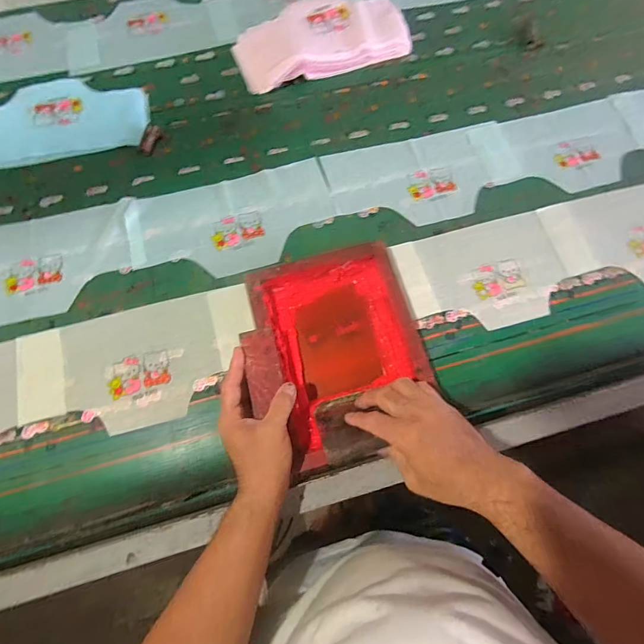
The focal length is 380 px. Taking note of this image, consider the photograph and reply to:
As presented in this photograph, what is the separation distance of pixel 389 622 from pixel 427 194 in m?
0.564

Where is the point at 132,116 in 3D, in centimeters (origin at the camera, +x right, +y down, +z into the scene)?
(-33.9, -37.0, 64.4)

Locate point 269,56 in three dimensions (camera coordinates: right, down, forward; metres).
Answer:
(-0.095, -0.477, 0.645)

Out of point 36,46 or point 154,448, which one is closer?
point 154,448

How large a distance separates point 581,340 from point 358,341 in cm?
34.3

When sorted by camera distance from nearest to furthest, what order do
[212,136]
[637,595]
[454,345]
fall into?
[637,595]
[454,345]
[212,136]

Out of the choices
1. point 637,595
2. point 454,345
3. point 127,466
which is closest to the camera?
point 637,595

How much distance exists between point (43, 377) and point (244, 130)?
1.655ft

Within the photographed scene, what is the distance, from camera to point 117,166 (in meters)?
0.614

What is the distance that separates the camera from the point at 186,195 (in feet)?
1.998

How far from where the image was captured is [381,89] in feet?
2.264

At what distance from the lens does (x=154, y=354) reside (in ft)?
1.756

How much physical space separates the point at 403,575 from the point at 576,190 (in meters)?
0.643

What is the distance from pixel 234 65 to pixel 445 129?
0.419 metres

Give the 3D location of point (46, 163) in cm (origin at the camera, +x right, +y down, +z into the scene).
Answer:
(-47.1, -27.3, 61.8)

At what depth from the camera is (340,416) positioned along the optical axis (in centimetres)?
48.3

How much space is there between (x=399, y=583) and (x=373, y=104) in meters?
0.715

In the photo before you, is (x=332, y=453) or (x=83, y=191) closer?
(x=332, y=453)

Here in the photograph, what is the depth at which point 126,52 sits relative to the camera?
694 mm

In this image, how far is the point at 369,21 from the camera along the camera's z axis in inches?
26.99

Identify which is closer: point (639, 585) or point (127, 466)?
point (639, 585)

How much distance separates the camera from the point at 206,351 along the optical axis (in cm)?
54.0

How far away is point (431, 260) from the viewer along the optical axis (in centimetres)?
59.3
